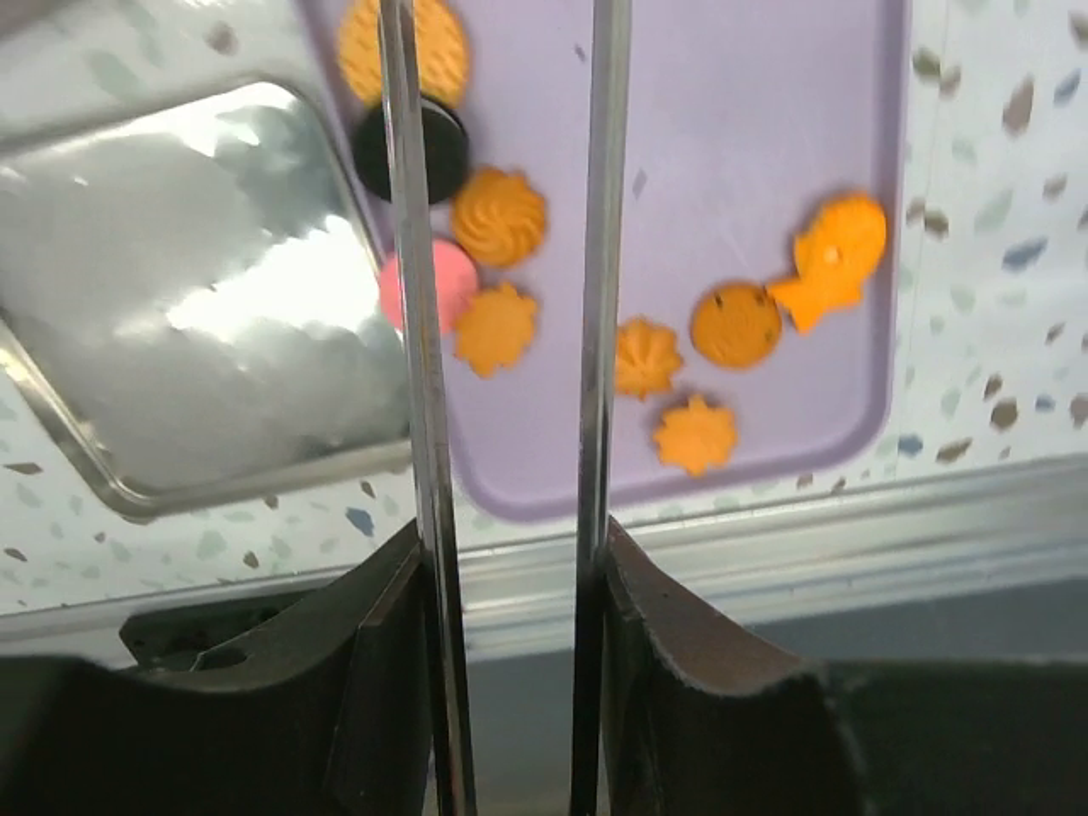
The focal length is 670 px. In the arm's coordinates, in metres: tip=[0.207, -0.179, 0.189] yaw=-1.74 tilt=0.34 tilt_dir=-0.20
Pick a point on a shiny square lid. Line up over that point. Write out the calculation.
Shiny square lid: pixel (187, 323)
Where the gripper would land: (527, 283)
Offset right in the picture ≈ -0.159 m
Offset up in the picture ≈ -0.021 m
Picture right, in the arm's axes = (cos(yaw), sin(yaw)) = (cos(-1.74), sin(-1.74)) = (-0.168, -0.986)
Picture up, in the arm's axes = (-sin(yaw), cos(yaw)) = (0.986, -0.168)
Move = offset right × picture right + offset up × picture up = -0.159 × (-0.168, -0.986) + (-0.021) × (0.986, -0.168) = (0.006, 0.160) m
Target = tip + move = (0.207, -0.179) + (0.006, 0.160) = (0.213, -0.019) m
Length of the move = √(0.006² + 0.160²) = 0.160 m
Already lined up (within 0.02 m)? 0.160 ≥ 0.02, so no
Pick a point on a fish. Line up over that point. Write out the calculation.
Fish: pixel (830, 257)
Where the gripper would land: (527, 283)
Offset right in the picture ≈ 0.130 m
Offset up in the picture ≈ 0.016 m
Picture right, in the arm's axes = (cos(yaw), sin(yaw)) = (cos(-1.74), sin(-1.74)) = (-0.168, -0.986)
Picture up, in the arm's axes = (-sin(yaw), cos(yaw)) = (0.986, -0.168)
Move = offset right × picture right + offset up × picture up = 0.130 × (-0.168, -0.986) + 0.016 × (0.986, -0.168) = (-0.006, -0.131) m
Target = tip + move = (0.207, -0.179) + (-0.006, -0.131) = (0.201, -0.310) m
Length of the move = √((-0.006)² + (-0.131)²) = 0.131 m
Already lined up (within 0.02 m)? 0.131 ≥ 0.02, so no
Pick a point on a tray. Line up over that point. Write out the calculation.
Tray: pixel (747, 121)
Where the gripper would land: (527, 283)
Offset right in the picture ≈ 0.090 m
Offset up in the picture ≈ 0.069 m
Picture right, in the arm's axes = (cos(yaw), sin(yaw)) = (cos(-1.74), sin(-1.74)) = (-0.168, -0.986)
Picture up, in the arm's axes = (-sin(yaw), cos(yaw)) = (0.986, -0.168)
Move = offset right × picture right + offset up × picture up = 0.090 × (-0.168, -0.986) + 0.069 × (0.986, -0.168) = (0.053, -0.100) m
Target = tip + move = (0.207, -0.179) + (0.053, -0.100) = (0.260, -0.279) m
Length of the move = √(0.053² + (-0.100)²) = 0.113 m
Already lined up (within 0.02 m)? 0.113 ≥ 0.02, so no
